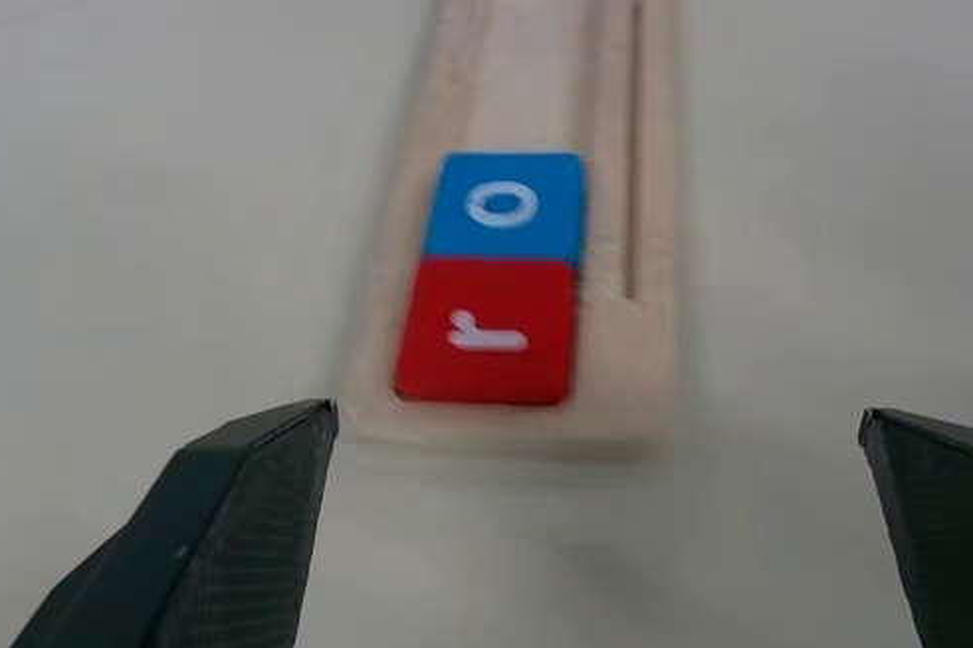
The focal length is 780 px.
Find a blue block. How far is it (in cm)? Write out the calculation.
Position in the image: (500, 203)
Edge pixels: (434, 200), (584, 210)
Apparent span = √((584 − 434)² + (210 − 200)²) = 150 px
True span ≈ 3.3 cm
Distance = focal length × true span / apparent span = 780 × 3.3 / 150 = 17.2 cm
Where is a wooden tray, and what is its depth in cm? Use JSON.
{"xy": [553, 44], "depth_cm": 21.4}
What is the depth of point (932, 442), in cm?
8.5
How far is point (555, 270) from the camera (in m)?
0.155
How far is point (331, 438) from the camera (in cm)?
10.0
